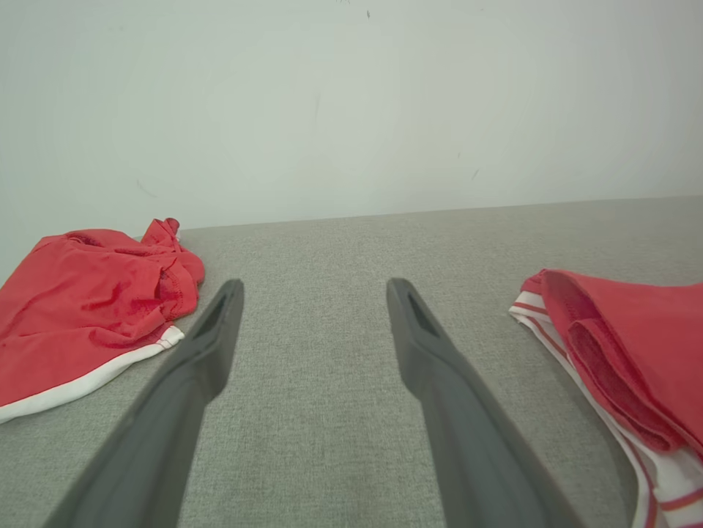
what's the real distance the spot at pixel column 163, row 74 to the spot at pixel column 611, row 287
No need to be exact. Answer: 0.61 meters
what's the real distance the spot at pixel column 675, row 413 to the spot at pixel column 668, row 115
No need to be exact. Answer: 0.67 meters
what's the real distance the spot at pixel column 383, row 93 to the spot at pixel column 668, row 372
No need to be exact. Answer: 0.51 meters
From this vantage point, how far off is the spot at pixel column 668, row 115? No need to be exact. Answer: 0.64 meters
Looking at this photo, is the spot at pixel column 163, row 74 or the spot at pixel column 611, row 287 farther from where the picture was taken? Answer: The spot at pixel column 163, row 74
